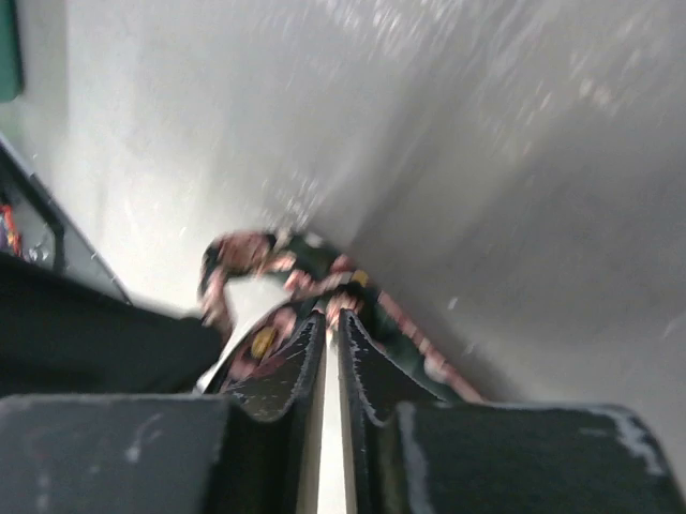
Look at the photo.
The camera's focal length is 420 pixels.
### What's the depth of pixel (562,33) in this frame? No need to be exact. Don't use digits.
Nine centimetres

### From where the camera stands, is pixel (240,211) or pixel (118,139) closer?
Pixel (240,211)

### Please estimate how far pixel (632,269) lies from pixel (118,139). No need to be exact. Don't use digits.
Twenty-three centimetres

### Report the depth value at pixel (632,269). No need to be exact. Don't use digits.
Ten centimetres

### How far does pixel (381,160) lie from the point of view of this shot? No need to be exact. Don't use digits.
Thirteen centimetres

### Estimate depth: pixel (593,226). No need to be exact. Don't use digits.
Ten centimetres

